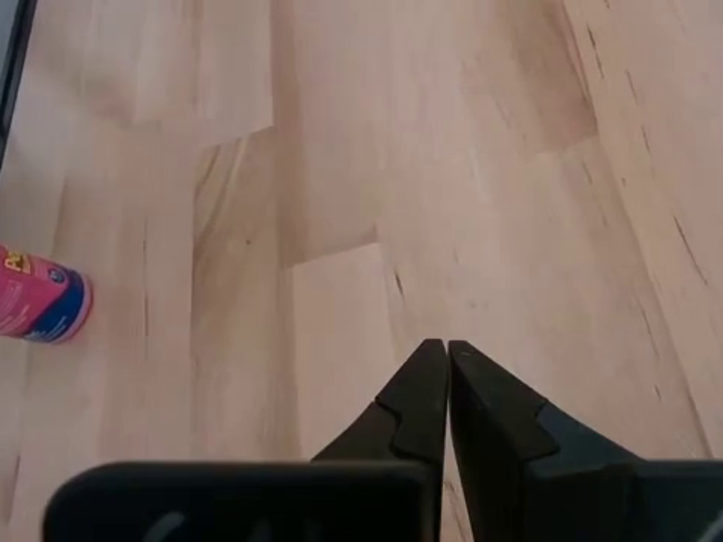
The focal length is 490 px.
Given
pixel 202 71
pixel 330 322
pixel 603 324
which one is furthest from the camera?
pixel 202 71

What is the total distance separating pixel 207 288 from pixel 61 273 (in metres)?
0.074

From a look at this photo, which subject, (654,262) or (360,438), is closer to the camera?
(360,438)

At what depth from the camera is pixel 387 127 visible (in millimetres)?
219

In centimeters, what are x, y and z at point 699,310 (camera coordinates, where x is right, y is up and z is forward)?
(10.8, -1.3, 14.6)

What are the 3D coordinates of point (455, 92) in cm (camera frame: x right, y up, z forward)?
(4.2, 7.8, 21.2)

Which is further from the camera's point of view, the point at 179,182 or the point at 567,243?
the point at 179,182

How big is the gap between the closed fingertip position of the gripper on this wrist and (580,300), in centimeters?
7.7

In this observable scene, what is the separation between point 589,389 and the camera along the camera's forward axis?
0.494 ft

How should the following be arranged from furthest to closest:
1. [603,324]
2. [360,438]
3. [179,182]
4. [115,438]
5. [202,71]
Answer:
[202,71], [179,182], [115,438], [603,324], [360,438]

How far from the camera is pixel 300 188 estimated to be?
22.6cm

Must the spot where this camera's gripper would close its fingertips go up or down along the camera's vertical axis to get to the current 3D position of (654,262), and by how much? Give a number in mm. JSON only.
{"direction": "up", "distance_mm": 22}

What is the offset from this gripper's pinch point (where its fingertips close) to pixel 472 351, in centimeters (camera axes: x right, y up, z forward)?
(0.3, 0.3, -1.0)

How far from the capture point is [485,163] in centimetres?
19.4

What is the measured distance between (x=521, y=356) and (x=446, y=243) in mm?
52

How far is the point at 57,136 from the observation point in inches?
12.42

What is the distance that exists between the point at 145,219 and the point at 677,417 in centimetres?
24.8

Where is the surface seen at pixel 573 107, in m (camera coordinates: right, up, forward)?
(0.084, 0.065, 0.188)

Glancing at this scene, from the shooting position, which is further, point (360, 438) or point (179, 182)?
point (179, 182)

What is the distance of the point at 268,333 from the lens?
205mm

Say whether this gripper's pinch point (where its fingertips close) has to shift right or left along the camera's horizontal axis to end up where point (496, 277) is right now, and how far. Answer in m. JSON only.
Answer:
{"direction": "right", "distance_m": 0.030}

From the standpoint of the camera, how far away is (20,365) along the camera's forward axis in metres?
0.256

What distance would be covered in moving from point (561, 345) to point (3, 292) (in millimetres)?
224

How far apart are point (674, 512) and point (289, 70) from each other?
261mm

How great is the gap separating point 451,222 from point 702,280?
8.9cm

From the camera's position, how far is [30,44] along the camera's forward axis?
0.369 meters

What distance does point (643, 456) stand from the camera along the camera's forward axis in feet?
0.463
